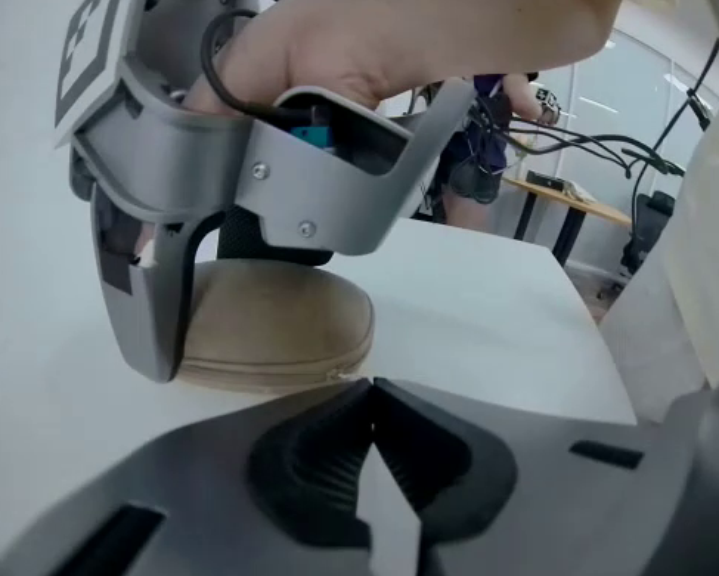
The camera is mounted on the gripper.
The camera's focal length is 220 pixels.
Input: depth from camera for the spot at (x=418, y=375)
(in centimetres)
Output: About 14.0 cm.
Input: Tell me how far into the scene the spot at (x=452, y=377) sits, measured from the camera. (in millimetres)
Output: About 137 mm.
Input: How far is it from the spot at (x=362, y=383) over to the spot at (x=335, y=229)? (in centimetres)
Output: About 6.5 cm apart.
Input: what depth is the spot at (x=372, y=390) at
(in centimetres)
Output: 8.9 cm, roughly.
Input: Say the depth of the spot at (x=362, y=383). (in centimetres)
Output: Maybe 9.2 cm.
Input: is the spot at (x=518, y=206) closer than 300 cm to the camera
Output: yep
